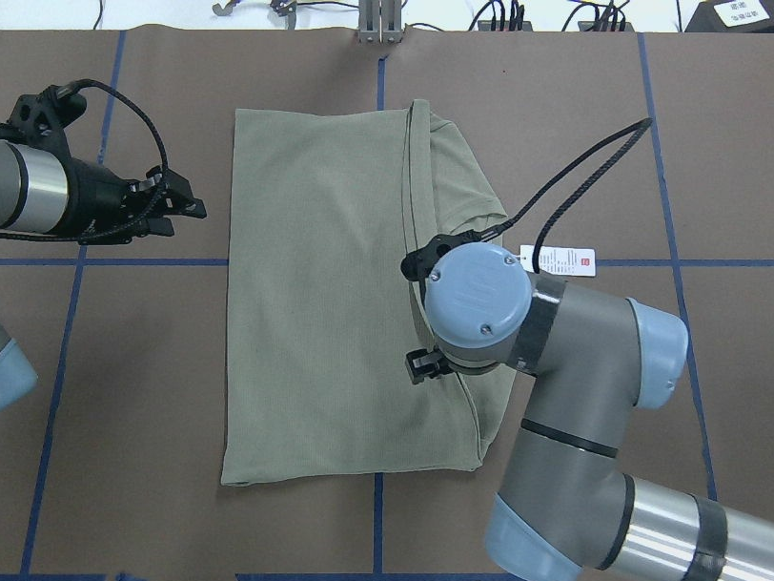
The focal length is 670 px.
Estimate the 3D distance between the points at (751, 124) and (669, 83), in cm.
13.4
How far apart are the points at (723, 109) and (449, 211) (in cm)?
44.7
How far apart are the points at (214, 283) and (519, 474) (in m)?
0.54
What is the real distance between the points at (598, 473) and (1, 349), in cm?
51.2
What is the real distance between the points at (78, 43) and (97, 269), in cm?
39.8
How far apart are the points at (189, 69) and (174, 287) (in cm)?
36.8
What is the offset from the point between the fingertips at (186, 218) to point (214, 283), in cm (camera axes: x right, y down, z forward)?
0.3, 6.6, 11.0
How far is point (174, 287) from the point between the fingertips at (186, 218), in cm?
14.0
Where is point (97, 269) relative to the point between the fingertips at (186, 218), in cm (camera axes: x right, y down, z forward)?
-15.5, 4.6, 11.4
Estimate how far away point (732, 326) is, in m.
0.87
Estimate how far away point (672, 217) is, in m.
0.93
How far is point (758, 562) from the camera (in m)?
0.47
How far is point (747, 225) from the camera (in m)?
0.93
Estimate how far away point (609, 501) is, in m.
0.48
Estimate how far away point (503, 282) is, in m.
0.48
